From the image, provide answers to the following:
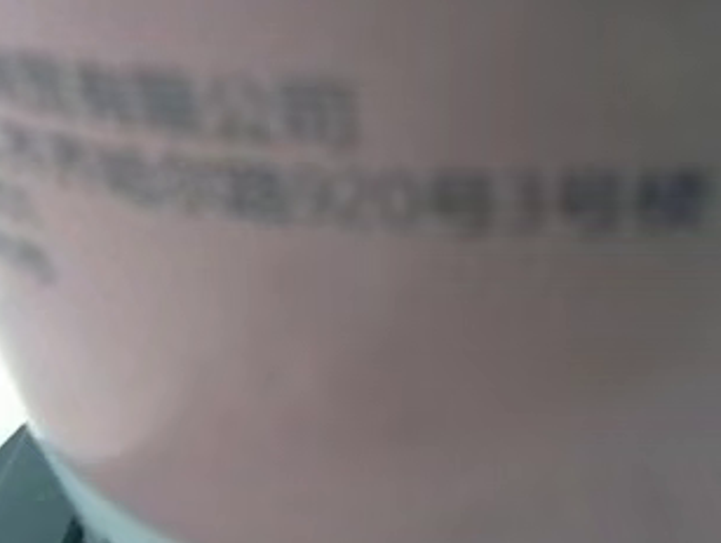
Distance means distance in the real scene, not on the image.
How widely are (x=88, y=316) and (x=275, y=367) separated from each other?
0.045ft

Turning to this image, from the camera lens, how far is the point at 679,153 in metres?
0.045

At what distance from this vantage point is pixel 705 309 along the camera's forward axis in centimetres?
5.1

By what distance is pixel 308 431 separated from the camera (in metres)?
0.076

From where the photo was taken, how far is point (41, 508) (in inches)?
2.76

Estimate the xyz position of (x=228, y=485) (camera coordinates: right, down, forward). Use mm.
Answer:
(-10, 17, 75)

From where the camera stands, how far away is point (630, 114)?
0.045 meters

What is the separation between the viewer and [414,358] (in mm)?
66

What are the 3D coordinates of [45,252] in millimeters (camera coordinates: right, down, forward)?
(-21, -1, 64)

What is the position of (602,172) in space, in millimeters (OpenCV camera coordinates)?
(12, -5, 46)

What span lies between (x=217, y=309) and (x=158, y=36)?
0.72 inches

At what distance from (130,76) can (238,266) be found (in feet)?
0.039

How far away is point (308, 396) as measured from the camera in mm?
72

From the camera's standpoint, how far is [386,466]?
0.256ft

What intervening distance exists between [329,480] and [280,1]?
0.142 ft

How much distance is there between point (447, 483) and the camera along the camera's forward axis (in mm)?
79

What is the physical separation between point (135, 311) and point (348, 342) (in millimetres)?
15
